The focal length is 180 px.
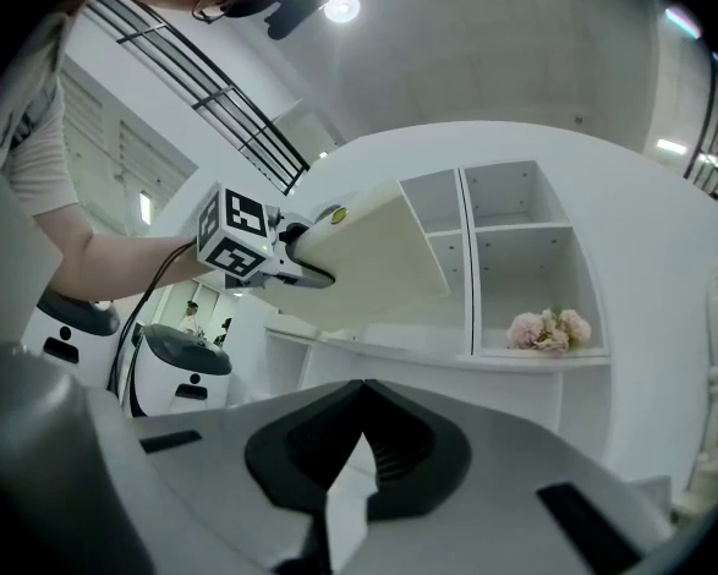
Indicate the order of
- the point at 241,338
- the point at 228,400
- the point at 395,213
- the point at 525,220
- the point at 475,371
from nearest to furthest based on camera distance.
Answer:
the point at 395,213 → the point at 475,371 → the point at 525,220 → the point at 228,400 → the point at 241,338

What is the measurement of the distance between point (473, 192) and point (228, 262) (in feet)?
2.54

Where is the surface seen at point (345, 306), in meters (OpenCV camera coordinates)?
(-0.026, 0.036, 0.352)

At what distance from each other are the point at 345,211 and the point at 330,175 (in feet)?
6.16

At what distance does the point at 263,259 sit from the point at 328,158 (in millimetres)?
2696

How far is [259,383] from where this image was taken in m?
0.61

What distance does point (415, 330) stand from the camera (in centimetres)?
62.5

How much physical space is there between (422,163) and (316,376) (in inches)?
52.07

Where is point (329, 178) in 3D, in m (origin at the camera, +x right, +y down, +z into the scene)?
(-0.301, -1.116, 1.722)

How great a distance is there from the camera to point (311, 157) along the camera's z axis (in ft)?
11.88

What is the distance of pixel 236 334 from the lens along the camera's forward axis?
1.28 m

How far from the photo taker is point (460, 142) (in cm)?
97.5

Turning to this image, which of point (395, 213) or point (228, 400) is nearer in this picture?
point (395, 213)

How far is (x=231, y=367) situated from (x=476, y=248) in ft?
4.24

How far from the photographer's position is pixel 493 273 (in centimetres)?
53.4

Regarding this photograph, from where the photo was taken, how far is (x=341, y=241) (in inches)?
9.58

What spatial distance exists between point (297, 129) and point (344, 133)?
3.262ft

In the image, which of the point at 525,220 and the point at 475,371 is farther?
the point at 525,220

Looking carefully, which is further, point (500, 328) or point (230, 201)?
point (500, 328)

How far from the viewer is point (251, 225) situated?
0.18 m

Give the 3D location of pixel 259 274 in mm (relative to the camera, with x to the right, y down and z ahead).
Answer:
(-126, -17, 219)

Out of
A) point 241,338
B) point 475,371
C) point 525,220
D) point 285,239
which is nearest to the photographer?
point 285,239

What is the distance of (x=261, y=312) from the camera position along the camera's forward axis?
1.21 metres
